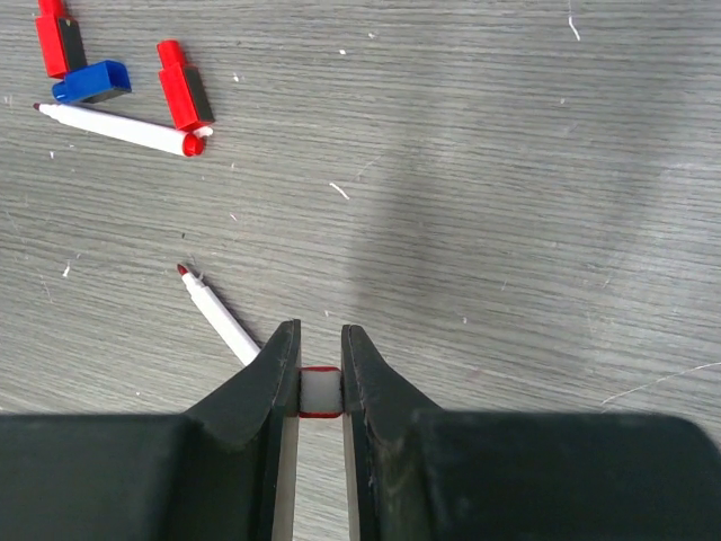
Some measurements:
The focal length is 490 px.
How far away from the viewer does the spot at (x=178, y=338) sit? 0.227 m
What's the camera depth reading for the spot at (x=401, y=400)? 0.086 m
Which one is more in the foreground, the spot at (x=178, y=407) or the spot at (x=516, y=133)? the spot at (x=516, y=133)
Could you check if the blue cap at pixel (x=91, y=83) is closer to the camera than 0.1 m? no
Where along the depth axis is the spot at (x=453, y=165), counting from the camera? 0.180 m
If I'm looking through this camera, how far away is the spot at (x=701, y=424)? 0.179 m
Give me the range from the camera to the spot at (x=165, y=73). 0.185 m
